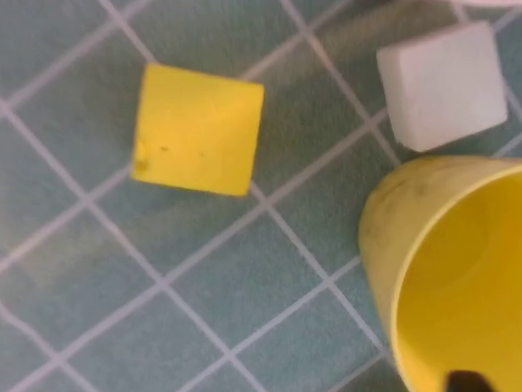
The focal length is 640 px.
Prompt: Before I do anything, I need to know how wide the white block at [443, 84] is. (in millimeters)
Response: 41 millimeters.

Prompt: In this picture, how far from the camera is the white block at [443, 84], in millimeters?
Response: 214 millimeters.

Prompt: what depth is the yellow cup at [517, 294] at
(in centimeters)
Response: 22.2 centimeters.

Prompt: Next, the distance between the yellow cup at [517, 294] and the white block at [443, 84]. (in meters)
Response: 0.076 meters.

